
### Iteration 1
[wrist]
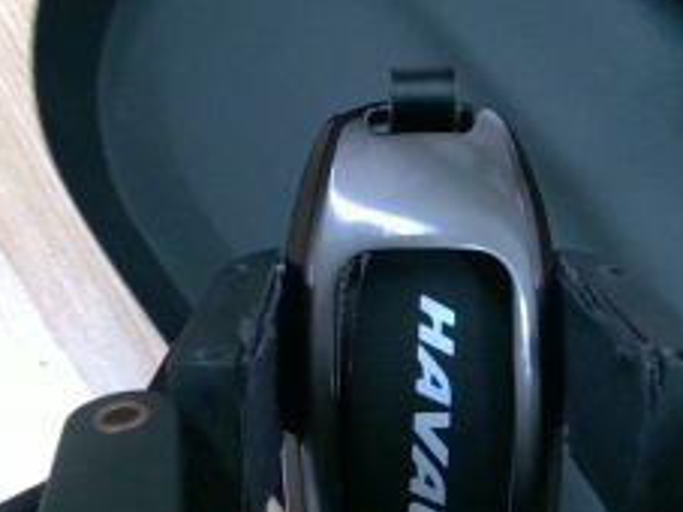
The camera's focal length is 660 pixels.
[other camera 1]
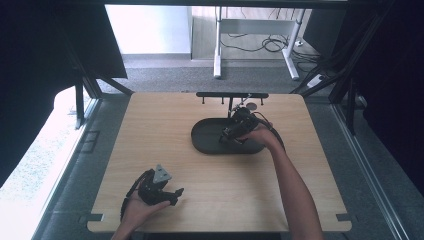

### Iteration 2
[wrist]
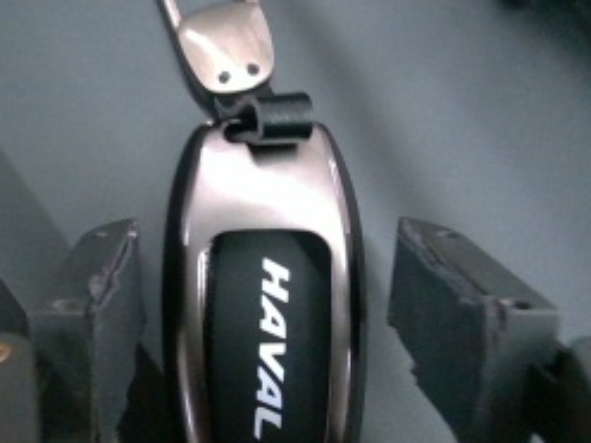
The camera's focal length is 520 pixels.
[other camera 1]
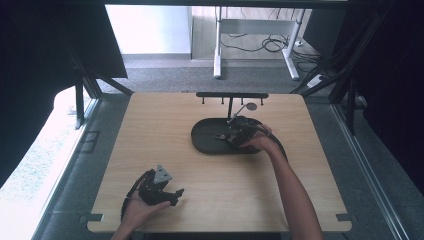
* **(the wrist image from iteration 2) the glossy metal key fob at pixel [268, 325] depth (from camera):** 9 centimeters.
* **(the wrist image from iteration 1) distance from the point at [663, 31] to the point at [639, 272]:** 6 centimeters.
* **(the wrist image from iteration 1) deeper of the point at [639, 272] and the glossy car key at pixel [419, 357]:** The point at [639, 272].
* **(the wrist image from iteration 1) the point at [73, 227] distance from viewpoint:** 19 centimeters.
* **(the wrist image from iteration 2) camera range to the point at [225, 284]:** 9 centimeters.
